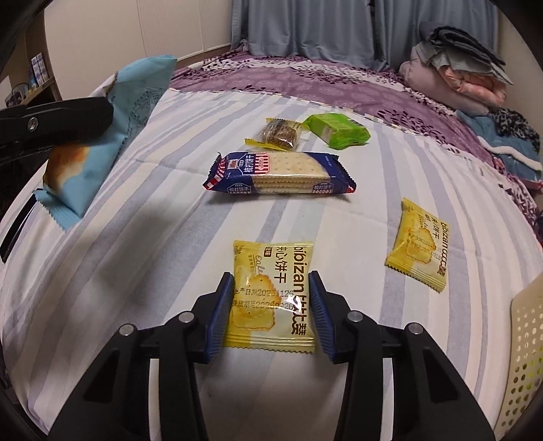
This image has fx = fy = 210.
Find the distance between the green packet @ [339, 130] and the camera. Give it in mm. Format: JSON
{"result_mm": 221}
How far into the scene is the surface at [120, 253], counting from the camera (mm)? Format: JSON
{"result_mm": 144}
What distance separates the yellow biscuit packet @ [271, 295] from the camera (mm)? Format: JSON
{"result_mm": 113}
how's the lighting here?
soft, fairly bright indoor light
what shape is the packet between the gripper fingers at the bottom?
roughly rectangular, flat
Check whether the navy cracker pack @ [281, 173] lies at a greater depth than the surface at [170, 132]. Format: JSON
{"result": false}
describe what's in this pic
Several colourful snack packets lie on a striped sheet, with black gripper parts in view and folded clothes and curtains in the background.
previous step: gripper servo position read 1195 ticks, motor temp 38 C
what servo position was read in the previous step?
The gripper servo position was 1195 ticks.
